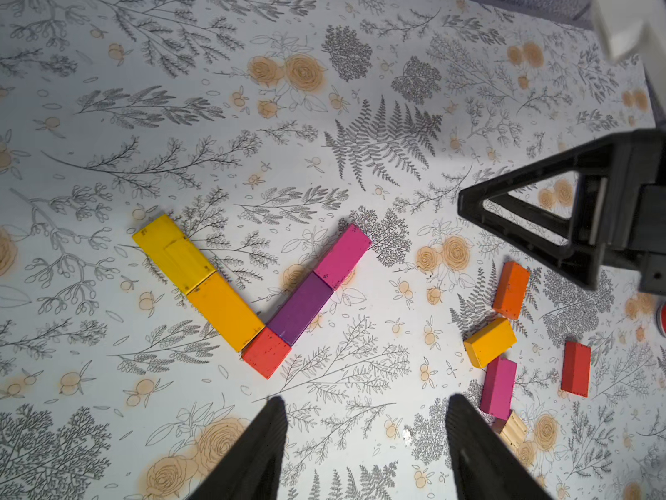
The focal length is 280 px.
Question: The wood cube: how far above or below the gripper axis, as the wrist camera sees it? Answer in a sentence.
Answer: From the hand camera's perspective, the wood cube is offset from the gripper centerline by 226 millimetres down.

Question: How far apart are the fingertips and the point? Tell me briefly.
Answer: Straight-line range from the fingertips to the point: 170 millimetres.

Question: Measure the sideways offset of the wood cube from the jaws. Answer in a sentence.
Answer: Measured sideways from the fingers, the position of the wood cube is 169 millimetres right.

